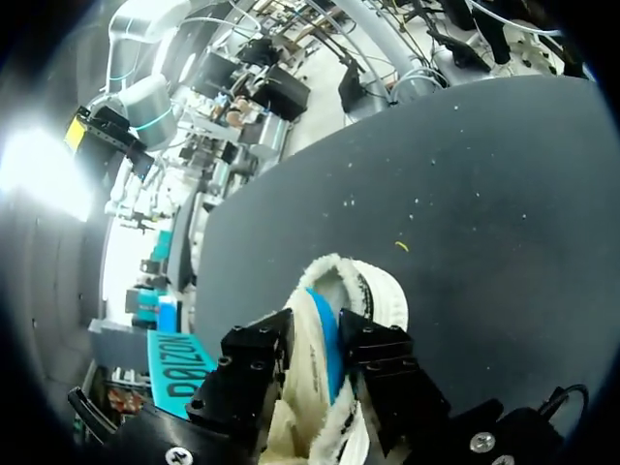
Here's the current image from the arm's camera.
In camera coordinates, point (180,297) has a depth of 41.5 inches.
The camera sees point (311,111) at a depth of 69.7 inches.
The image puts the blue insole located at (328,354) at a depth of 3.8 inches.
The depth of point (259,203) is 13.4 inches.
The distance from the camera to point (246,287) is 12.1 inches.
